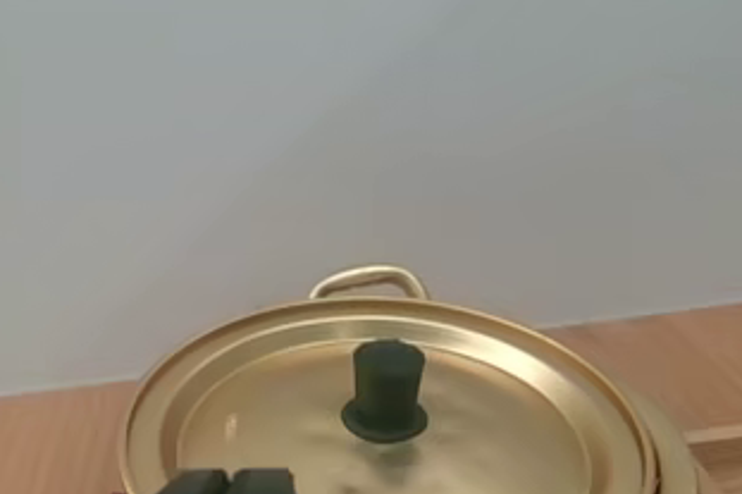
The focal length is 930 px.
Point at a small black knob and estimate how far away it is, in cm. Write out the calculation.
Location: (382, 411)
Opposite edges: (384, 340), (384, 442)
Size in the image = 442 - 340 = 102 px
True size: about 3.2 cm
Depth = focal length * true size / size in the image = 930 * 3.2 / 102 = 29.2 cm
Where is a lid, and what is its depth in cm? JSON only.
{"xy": [473, 468], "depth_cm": 28.2}
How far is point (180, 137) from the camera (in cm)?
45.0
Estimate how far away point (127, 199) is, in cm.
46.2
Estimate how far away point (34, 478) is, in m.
0.428
